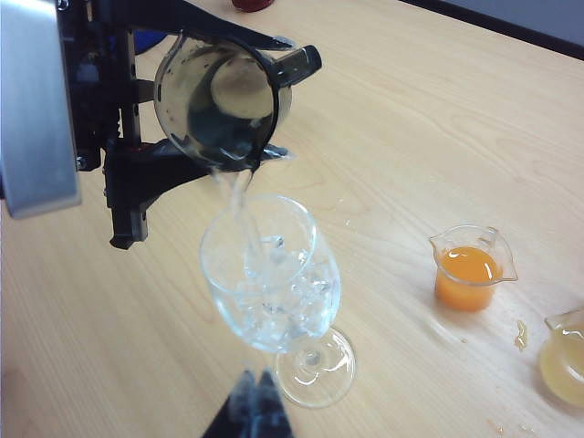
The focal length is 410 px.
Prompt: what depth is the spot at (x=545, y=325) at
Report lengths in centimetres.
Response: Around 36.0 cm.

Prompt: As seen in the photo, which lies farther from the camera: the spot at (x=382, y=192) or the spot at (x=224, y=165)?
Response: The spot at (x=382, y=192).

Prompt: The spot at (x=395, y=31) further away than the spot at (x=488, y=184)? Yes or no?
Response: Yes.

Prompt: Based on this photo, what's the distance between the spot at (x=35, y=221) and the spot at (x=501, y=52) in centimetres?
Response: Around 68.7 cm.

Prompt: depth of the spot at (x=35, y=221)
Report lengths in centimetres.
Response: Around 55.9 cm.

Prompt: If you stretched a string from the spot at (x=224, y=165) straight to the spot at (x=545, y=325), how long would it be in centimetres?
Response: Around 31.5 cm.

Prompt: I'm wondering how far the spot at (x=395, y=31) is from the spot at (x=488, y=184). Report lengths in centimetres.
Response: Around 34.9 cm.

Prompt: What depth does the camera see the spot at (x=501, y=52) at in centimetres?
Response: Around 59.5 cm.

